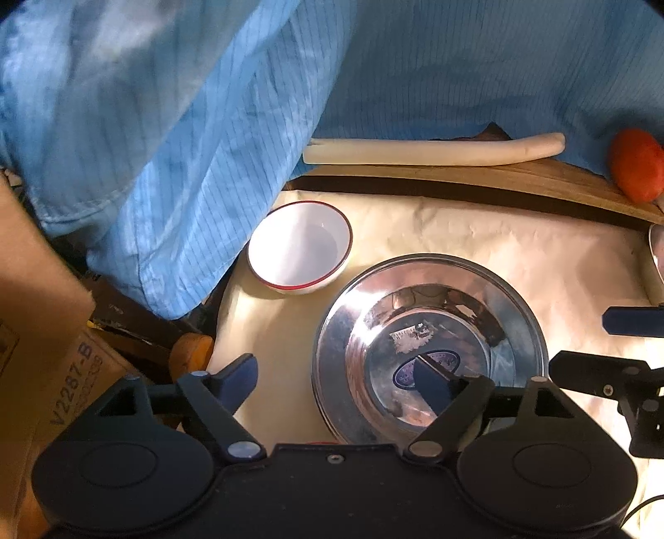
depth at pixel x=149, y=390: 8.6 cm
pixel x=248, y=277 camera distance: 26.2 cm
viewer distance to pixel x=472, y=257: 25.3 cm
3D distance between pixel x=248, y=277 and pixel x=216, y=351: 7.5 cm
